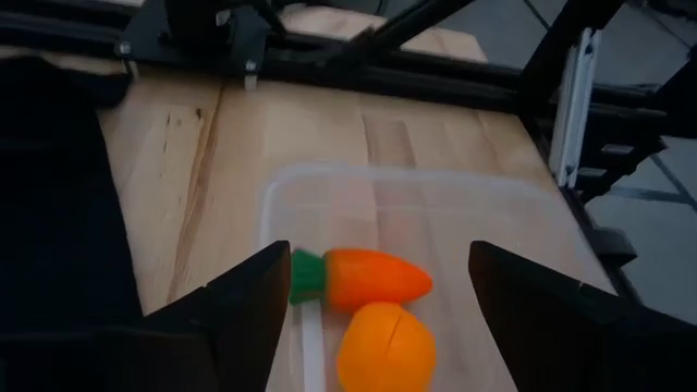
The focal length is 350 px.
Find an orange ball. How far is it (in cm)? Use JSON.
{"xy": [386, 360], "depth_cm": 16.8}
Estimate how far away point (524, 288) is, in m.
0.08
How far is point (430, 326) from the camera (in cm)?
23.1
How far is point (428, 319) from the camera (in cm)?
23.3
